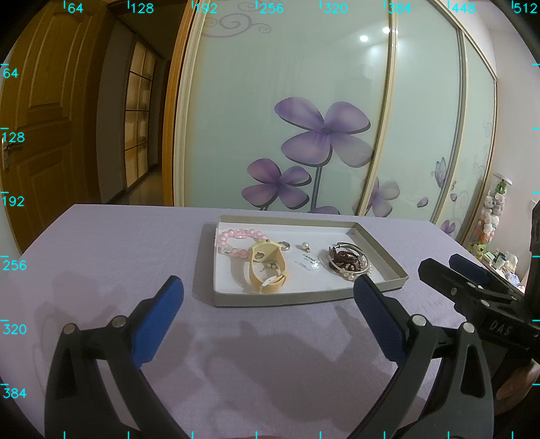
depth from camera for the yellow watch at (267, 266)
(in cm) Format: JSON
{"value_cm": 30.1}

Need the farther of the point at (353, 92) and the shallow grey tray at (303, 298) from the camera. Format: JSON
{"value": "point at (353, 92)"}

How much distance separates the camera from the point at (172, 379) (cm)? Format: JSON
{"value_cm": 13.1}

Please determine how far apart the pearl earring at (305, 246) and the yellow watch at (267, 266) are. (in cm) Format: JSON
{"value_cm": 8.9}

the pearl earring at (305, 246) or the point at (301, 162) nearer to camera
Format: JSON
{"value": "pearl earring at (305, 246)"}

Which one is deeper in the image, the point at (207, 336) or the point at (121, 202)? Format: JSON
{"value": "point at (121, 202)"}

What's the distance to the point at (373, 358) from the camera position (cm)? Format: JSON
{"value_cm": 17.3}

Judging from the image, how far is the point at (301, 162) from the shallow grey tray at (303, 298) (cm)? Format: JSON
{"value_cm": 64.4}

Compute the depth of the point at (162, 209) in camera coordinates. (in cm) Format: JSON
{"value_cm": 40.9}

